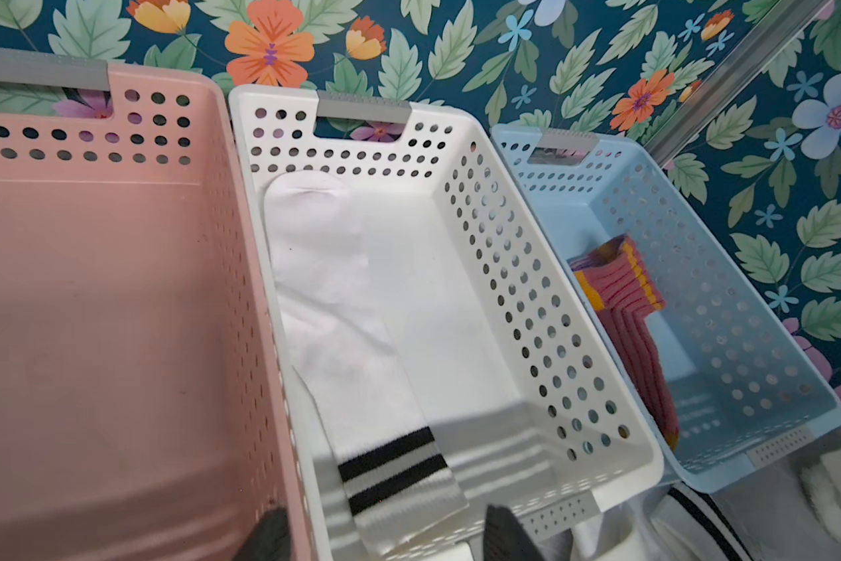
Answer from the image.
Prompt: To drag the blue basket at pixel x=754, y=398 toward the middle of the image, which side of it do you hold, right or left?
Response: left

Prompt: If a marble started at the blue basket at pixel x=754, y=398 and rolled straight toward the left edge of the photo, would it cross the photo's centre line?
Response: yes

